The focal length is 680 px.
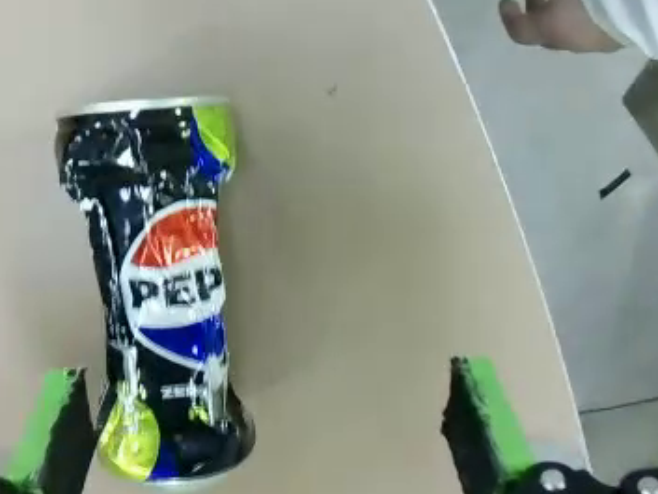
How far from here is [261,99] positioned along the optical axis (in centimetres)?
22.1

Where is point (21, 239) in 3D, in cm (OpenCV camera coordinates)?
(-10.3, -0.1, 20.9)

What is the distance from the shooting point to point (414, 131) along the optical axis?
236 mm

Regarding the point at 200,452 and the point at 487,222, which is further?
the point at 487,222

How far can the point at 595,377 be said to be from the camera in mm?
1322

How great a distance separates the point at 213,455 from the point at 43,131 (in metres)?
0.117

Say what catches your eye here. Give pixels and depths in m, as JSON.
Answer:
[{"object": "crushed can", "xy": [159, 284], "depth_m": 0.175}]

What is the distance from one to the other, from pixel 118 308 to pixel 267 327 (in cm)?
6.8

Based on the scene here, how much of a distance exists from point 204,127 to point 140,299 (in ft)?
0.161

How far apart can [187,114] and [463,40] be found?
3.440 feet

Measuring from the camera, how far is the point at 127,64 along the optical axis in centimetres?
20.9

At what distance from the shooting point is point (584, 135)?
121.9 centimetres

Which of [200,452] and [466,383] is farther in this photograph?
[200,452]

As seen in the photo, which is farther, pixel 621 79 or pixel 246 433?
pixel 621 79

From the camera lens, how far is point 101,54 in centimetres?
20.6

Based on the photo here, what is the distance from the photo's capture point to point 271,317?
234 millimetres

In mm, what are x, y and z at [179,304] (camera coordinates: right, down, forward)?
(-40, 16, 178)

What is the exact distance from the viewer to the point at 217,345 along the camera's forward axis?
185 mm
